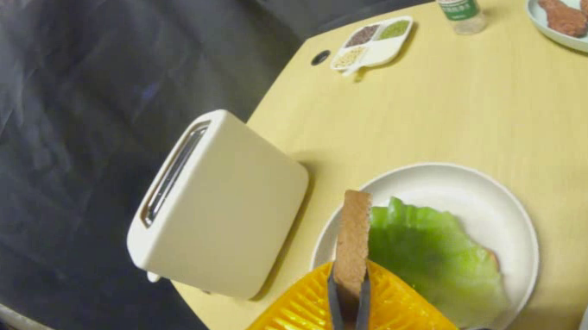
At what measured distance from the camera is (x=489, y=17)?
318mm

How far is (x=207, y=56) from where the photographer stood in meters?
0.795

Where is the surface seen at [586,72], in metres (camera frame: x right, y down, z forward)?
(0.311, -0.118, 0.165)

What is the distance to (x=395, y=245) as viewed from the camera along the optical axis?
21.5cm

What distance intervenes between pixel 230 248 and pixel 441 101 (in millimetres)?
315

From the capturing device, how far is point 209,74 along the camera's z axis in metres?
0.815

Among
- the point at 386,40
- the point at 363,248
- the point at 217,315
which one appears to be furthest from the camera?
the point at 386,40

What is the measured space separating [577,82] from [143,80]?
3.131 ft

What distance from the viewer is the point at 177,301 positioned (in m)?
0.864

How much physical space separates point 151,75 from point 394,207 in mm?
804

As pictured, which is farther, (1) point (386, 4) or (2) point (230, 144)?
(1) point (386, 4)

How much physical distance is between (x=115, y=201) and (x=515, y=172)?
92.6 centimetres

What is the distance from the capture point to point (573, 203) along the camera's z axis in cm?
13.9

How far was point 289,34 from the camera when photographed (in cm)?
84.9

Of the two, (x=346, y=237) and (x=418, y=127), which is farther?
(x=418, y=127)

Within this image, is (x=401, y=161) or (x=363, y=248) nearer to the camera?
(x=363, y=248)

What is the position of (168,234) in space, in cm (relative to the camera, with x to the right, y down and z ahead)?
(-12.5, 7.7, 25.1)

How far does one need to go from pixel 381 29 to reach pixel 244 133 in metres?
0.380

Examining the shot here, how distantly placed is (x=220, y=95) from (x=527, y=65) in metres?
0.804

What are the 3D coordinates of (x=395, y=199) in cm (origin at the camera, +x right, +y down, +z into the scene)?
(8.9, 3.6, 23.9)

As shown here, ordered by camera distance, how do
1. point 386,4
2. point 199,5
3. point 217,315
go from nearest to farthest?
point 217,315 < point 386,4 < point 199,5

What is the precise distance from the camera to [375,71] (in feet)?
1.415

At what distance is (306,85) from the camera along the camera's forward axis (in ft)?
1.860
